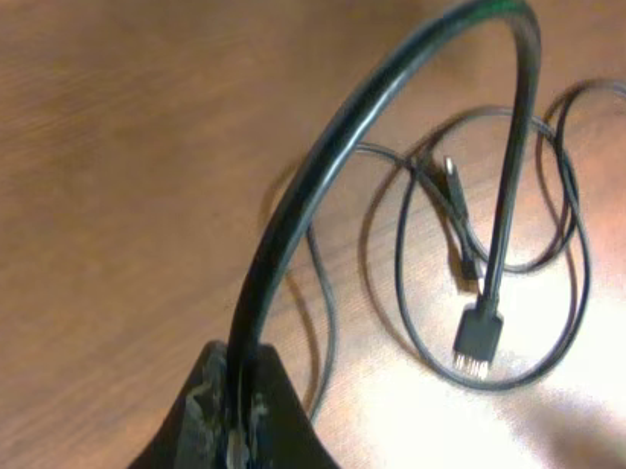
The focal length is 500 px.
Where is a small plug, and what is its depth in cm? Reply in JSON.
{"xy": [480, 326], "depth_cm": 38.6}
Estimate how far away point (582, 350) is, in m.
0.426
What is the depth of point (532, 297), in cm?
41.7
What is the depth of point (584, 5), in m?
0.473
